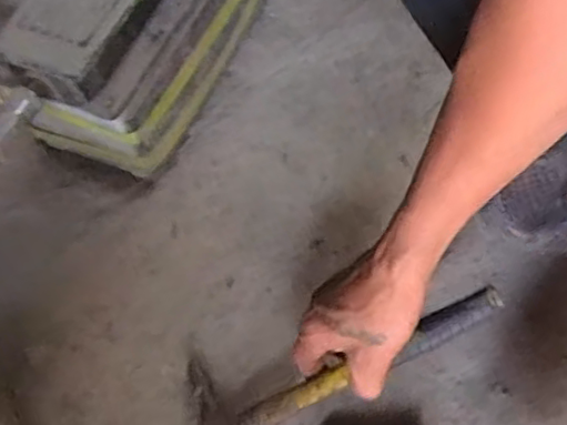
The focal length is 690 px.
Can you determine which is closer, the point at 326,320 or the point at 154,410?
the point at 326,320

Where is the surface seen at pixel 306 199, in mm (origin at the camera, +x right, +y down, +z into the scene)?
(23, -13, 649)

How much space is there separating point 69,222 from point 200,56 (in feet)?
0.641

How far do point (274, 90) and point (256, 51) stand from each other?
55mm

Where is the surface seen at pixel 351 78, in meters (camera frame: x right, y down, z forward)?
(0.070, -0.138, 0.698)

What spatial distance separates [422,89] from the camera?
0.689 metres

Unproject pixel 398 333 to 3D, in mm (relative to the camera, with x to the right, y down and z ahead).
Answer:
(77, 80, 456)

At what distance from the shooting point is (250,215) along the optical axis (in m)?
0.643

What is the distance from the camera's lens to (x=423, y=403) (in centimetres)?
55.4

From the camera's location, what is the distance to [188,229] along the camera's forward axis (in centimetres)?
64.1

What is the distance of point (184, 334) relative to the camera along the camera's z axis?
599mm

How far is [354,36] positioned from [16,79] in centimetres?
33.2

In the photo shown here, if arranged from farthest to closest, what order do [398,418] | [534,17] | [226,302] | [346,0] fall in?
[346,0], [226,302], [398,418], [534,17]

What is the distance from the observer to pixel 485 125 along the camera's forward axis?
360mm

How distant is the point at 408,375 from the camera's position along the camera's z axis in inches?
22.34

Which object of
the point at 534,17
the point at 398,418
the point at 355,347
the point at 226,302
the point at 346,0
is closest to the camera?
the point at 534,17

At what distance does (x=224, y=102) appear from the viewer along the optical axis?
0.692 m

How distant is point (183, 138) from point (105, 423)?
0.855 ft

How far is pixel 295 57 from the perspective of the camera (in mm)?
711

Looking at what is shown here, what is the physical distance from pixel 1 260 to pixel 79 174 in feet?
0.333

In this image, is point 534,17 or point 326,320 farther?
point 326,320

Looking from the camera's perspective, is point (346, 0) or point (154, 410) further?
point (346, 0)

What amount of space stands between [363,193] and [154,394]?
0.825 feet
